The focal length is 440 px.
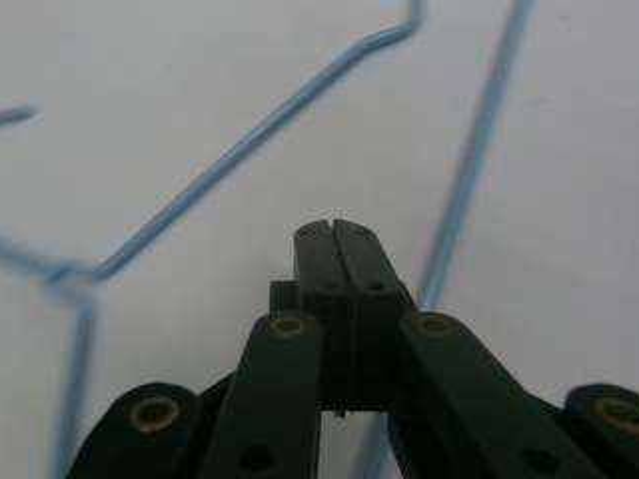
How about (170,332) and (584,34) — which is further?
(584,34)

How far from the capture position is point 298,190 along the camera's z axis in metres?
0.147

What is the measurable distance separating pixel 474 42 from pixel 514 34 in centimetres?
1.5

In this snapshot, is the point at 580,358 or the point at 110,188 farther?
the point at 110,188

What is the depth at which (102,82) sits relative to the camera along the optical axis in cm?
16.6

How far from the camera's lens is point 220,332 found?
0.133m

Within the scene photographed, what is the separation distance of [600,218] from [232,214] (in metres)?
0.116

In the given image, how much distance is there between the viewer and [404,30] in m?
0.166

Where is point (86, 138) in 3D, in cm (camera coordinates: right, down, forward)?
(-8.8, -3.8, 15.8)

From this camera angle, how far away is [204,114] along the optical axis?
0.159 meters

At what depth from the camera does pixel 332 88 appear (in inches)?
6.28

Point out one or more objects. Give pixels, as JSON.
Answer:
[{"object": "hanger", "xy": [60, 272]}]

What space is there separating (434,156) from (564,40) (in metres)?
0.067

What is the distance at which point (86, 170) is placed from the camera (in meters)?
0.154

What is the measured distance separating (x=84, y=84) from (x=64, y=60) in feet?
0.055

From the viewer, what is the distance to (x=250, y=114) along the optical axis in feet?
0.517

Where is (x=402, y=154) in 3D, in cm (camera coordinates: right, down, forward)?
(2.8, -2.9, 14.9)
